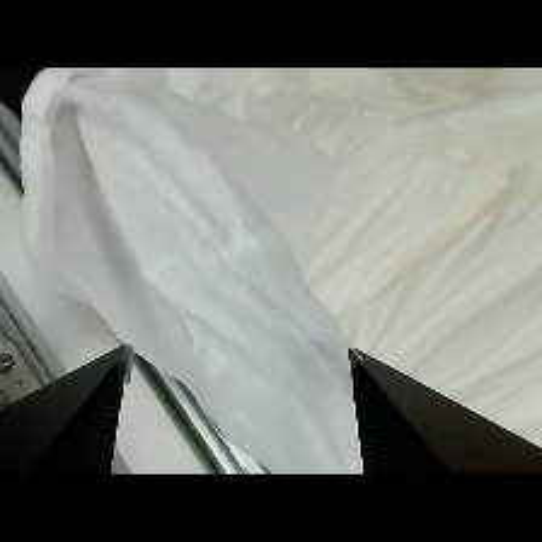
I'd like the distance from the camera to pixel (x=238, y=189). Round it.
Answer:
44 cm
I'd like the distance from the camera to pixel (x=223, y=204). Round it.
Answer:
43 cm
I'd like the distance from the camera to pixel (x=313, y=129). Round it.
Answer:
44 cm
